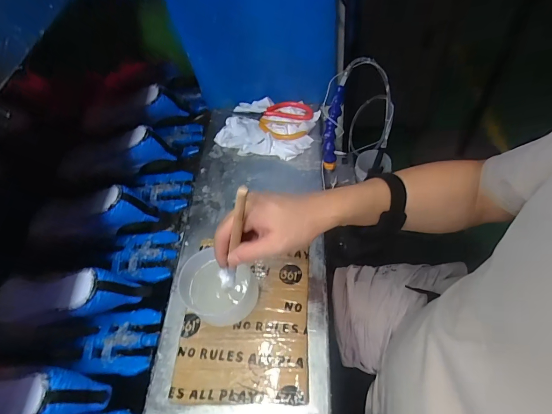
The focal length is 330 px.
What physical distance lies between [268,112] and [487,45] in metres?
0.976

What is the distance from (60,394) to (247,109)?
576 millimetres

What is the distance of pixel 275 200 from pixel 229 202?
0.849ft

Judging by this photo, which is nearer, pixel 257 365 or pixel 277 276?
pixel 257 365

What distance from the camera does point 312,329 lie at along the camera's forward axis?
46.4cm

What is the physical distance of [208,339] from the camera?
18.58 inches

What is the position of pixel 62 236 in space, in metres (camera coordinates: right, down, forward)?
(-0.370, 0.052, 0.625)

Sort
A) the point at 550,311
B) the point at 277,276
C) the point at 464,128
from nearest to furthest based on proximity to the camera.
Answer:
the point at 550,311 < the point at 277,276 < the point at 464,128

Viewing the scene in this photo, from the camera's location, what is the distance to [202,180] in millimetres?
656

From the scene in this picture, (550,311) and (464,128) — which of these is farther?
(464,128)

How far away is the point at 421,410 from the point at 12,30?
53.7 cm

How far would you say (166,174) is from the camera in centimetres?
72.9

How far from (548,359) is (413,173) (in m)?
0.240

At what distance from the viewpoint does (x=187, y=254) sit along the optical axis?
0.558 m

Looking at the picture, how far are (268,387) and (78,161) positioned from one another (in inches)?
30.30

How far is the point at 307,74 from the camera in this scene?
0.791 metres

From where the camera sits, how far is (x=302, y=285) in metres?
0.496

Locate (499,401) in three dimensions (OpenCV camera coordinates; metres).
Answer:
(0.179, 0.155, 0.245)

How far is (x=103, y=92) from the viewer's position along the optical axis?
86.6cm

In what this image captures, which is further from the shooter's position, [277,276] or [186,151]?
[186,151]

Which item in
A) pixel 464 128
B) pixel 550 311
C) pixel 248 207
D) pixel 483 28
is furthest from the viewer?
pixel 464 128

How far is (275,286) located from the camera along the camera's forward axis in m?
0.500

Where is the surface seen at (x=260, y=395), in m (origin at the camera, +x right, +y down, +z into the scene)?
(-0.018, 0.236, 0.418)
